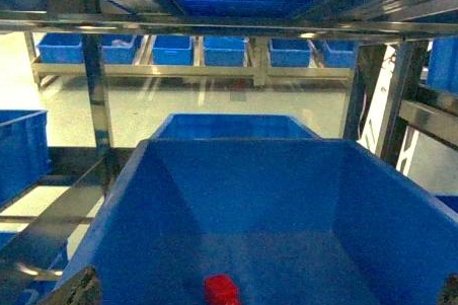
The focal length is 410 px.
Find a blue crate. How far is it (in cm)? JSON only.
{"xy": [180, 126], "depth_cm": 106.9}
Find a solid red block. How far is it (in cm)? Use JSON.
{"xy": [221, 292], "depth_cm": 50.0}
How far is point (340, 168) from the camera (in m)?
0.696
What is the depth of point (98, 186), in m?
1.006
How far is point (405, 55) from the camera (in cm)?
96.1
